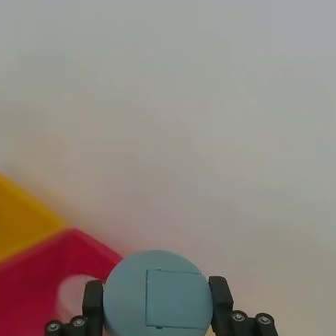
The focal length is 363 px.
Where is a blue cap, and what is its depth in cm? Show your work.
Pixel: (155, 302)
Opposite edges: (104, 310), (212, 306)
Size in pixels = sqrt((212 - 104)^2 + (310 - 306)^2) = 108 px
Physical size ≈ 4.6 cm
Distance from the camera = focal length * physical size / size in pixels = 363 * 4.6 / 108 = 15.5 cm
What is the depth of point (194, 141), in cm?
37.8
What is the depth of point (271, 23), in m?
0.296
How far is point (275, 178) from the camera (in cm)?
33.8
